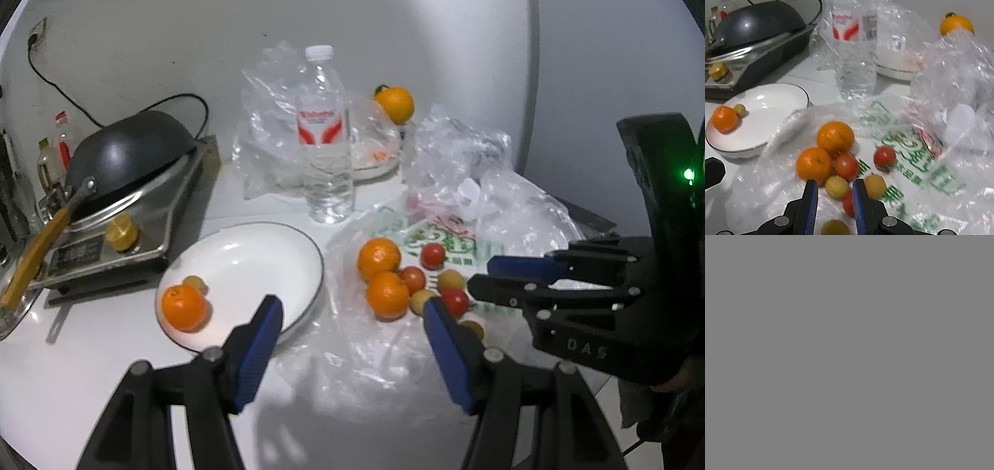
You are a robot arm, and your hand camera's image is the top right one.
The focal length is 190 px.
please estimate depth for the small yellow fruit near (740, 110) Approximately 29.3 centimeters.
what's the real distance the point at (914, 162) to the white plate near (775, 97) Approximately 26.0 centimeters.
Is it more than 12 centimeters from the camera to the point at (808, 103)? Yep.
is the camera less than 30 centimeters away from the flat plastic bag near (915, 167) Yep.
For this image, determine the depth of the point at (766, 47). Approximately 39.2 centimeters.
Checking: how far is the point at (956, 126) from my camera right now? Approximately 20.5 centimeters.
